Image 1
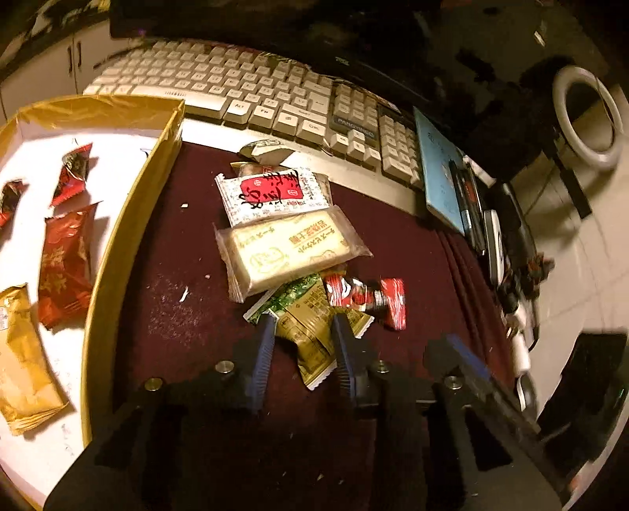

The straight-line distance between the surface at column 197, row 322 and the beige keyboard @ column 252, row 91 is 22.4 centimeters.
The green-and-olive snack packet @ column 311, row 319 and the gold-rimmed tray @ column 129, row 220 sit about 11.0 centimeters from each other.
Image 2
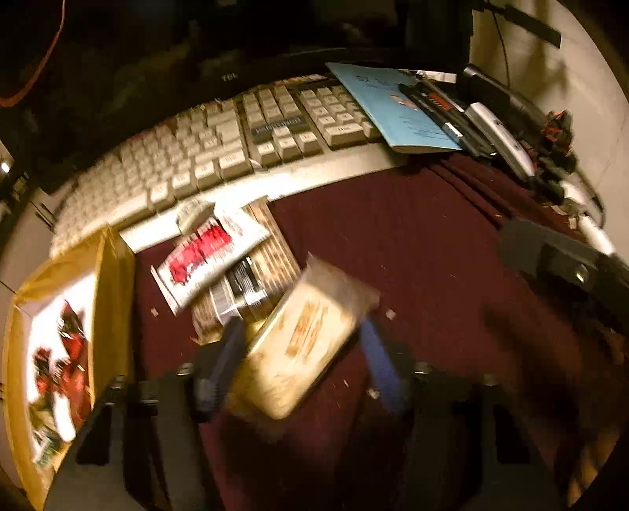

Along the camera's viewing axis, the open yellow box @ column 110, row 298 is 12.7 centimeters out.
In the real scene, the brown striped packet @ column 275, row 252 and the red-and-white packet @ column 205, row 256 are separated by 4.1 centimeters, point to point.
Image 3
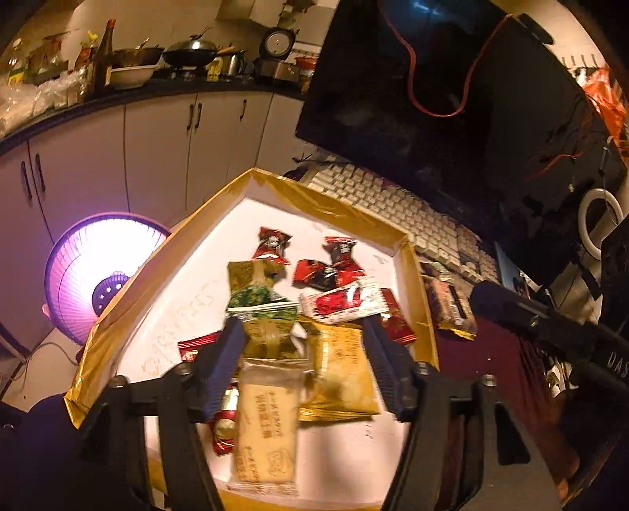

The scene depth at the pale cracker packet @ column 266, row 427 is 11.3 centimeters.
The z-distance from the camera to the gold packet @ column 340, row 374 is 15.0 centimeters.
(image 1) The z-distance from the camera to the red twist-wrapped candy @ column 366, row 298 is 15.3 centimeters.
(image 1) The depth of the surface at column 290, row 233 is 14.2 centimeters.
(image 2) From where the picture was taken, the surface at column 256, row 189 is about 19.6 centimeters away.
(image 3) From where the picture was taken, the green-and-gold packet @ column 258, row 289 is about 18.3 centimeters away.
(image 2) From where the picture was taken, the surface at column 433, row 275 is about 13.6 centimeters away.
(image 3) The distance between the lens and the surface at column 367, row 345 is 10.3 centimeters.
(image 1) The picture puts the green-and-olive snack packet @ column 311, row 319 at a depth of 12.6 centimeters.
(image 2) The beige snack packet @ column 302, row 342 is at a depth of 10.5 centimeters.
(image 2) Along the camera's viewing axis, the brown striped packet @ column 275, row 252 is 13.7 centimeters out.
